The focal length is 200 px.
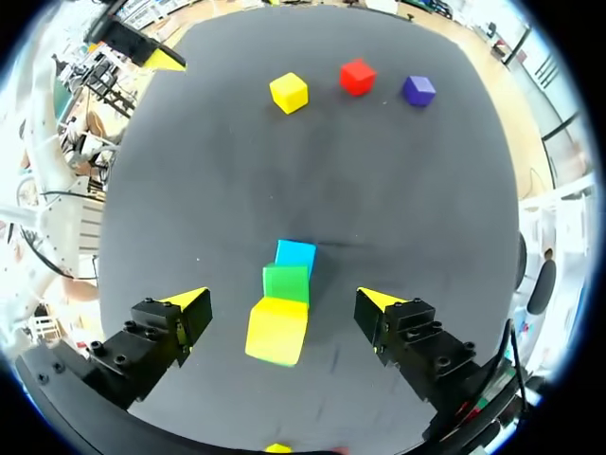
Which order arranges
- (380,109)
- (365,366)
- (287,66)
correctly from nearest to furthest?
(365,366) < (380,109) < (287,66)

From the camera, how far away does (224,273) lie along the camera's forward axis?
7.54 inches

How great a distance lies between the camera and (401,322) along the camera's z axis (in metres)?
0.06

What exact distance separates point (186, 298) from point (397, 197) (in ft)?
0.64

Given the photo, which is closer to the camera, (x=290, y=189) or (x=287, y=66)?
(x=290, y=189)

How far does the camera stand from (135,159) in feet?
0.75

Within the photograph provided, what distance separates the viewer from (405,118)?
0.19 m

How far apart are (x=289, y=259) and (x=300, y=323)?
6.7 cm

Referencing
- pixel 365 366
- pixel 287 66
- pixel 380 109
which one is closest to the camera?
pixel 365 366

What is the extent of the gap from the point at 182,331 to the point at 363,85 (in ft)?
0.88

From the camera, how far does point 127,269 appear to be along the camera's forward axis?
0.685 ft

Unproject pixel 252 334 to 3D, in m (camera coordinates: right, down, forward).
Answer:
(-0.021, 0.062, 0.096)

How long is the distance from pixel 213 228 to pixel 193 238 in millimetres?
27

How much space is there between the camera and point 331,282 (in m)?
0.18

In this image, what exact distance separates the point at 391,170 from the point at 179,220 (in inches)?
9.38

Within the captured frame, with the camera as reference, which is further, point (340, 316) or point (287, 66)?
point (287, 66)

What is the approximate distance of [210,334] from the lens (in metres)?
0.18

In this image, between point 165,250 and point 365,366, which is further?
point 165,250

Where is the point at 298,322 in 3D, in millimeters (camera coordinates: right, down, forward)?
(4, 53, 94)

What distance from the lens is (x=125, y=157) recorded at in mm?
234

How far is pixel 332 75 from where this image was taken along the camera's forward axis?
20.6 centimetres

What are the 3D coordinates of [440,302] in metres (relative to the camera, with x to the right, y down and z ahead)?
(0.165, 0.090, 0.160)

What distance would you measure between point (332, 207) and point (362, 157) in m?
0.06
